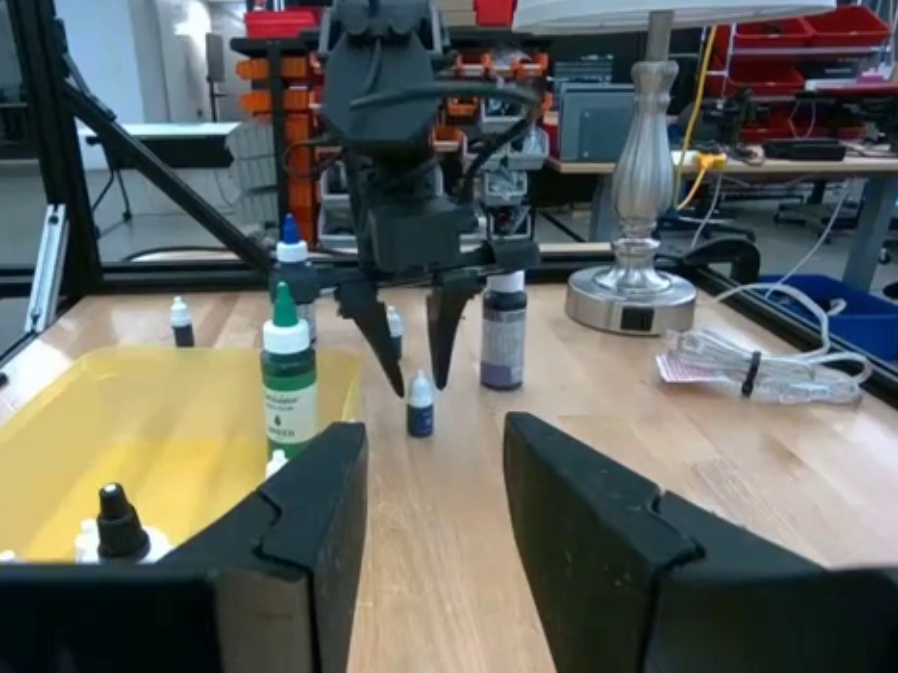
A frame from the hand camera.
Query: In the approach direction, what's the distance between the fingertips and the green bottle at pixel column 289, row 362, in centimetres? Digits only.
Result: 23.9
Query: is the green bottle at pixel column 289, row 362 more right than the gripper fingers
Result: No.
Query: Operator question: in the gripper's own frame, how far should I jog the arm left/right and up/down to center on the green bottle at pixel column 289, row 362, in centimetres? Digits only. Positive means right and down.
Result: (-6.2, 9.1)
